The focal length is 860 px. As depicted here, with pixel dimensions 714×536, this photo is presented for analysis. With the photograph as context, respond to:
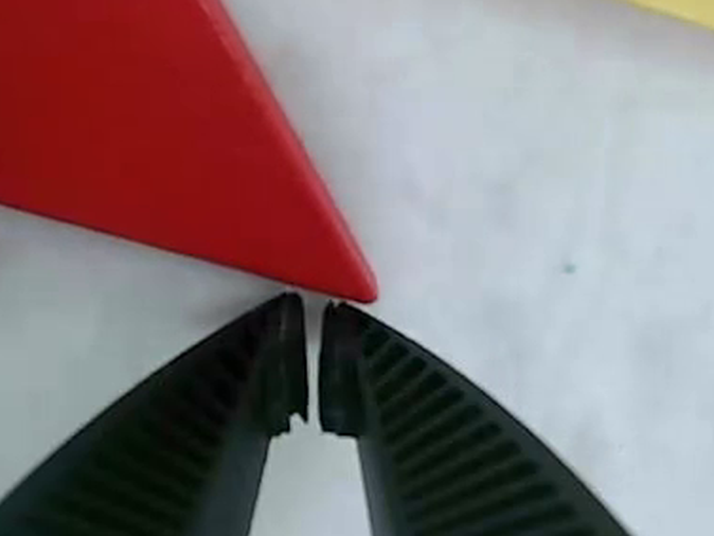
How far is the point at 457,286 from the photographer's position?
12.7 cm

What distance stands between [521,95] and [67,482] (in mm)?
73

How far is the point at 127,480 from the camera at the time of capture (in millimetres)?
93

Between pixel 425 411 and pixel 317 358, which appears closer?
pixel 425 411

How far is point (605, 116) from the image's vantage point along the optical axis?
0.12 m

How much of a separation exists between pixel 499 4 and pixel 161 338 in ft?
0.22

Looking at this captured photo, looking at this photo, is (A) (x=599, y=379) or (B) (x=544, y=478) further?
(A) (x=599, y=379)

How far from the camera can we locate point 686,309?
0.13 meters

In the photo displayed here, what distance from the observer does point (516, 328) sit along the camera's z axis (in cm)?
13.1

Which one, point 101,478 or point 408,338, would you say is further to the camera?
point 408,338

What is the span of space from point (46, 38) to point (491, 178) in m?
0.06

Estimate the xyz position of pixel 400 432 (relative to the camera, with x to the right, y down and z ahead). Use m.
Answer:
(0.005, 0.019, 0.102)

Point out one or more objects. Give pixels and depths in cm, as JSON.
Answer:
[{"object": "red triangle", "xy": [50, 93], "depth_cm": 9.9}]

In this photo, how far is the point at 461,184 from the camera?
11.9 centimetres

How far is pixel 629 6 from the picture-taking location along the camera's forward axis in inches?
4.33

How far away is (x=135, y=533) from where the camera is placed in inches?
3.43

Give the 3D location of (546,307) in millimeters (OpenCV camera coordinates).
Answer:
(28, 6, 129)

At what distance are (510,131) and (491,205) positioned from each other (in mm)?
11
